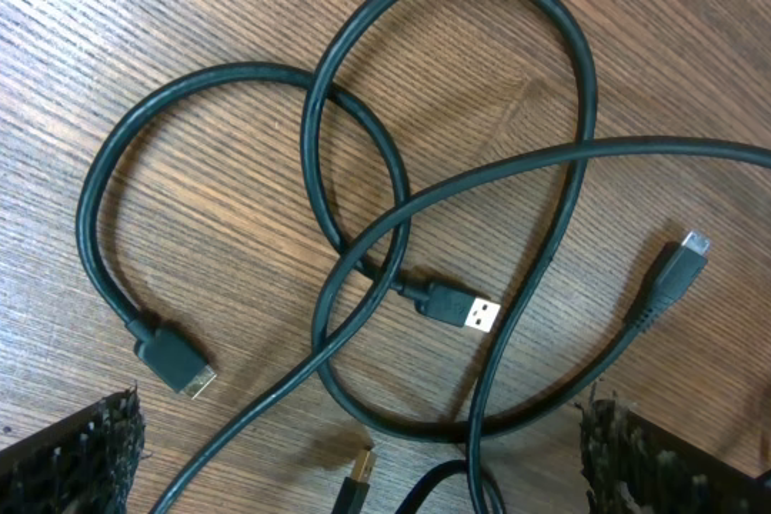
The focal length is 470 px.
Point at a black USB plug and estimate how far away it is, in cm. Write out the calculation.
Location: (164, 350)
Edges: (152, 370), (185, 336)
Apparent size = sqrt((185 - 152)^2 + (370 - 336)^2) = 47 px
Physical size: about 1.5 cm
Distance from the camera = focal length * physical size / apparent size = 470 * 1.5 / 47 = 15.0 cm
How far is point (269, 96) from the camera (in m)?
0.144
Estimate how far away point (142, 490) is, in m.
0.178
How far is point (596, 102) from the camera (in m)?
0.159
